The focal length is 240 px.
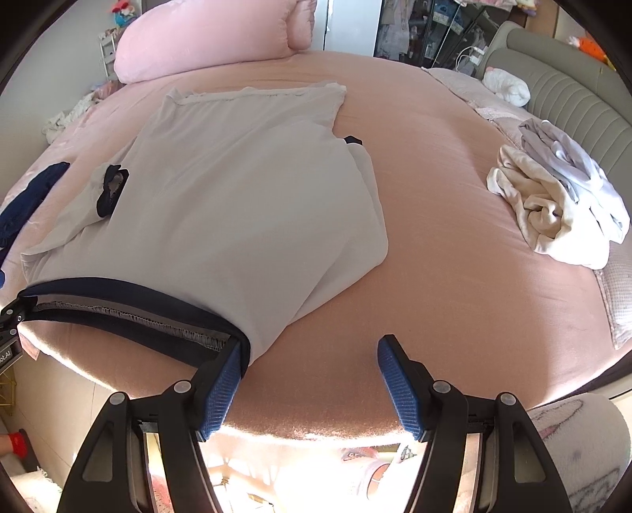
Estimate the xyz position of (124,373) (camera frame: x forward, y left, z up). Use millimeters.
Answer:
(108, 120, -62)

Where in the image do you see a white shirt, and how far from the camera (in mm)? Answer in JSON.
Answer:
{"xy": [244, 197], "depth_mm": 153}

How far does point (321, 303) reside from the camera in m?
0.141

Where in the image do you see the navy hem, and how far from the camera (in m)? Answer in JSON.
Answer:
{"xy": [130, 300], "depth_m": 0.111}

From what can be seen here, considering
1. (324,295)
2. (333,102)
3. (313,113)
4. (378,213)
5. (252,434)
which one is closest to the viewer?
(252,434)

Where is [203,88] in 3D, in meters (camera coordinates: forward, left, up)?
(0.407, 0.268, 0.446)

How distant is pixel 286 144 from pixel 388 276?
13.2cm

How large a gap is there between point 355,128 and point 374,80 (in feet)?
1.278

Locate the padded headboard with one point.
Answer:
(568, 91)

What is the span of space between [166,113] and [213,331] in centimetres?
41.7

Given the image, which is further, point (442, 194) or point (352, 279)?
point (442, 194)

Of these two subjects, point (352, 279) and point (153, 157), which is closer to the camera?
point (352, 279)

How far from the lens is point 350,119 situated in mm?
299

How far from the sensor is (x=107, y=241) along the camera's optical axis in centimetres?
13.5

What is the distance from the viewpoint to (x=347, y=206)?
0.502 feet

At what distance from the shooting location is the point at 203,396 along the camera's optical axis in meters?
0.068

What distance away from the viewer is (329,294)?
0.464 feet

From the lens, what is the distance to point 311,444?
108mm

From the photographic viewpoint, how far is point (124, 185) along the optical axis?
0.542 ft

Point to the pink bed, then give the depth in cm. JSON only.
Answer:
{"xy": [454, 237], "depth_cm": 18.6}

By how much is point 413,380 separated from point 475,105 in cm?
84.6

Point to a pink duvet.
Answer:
[205,35]
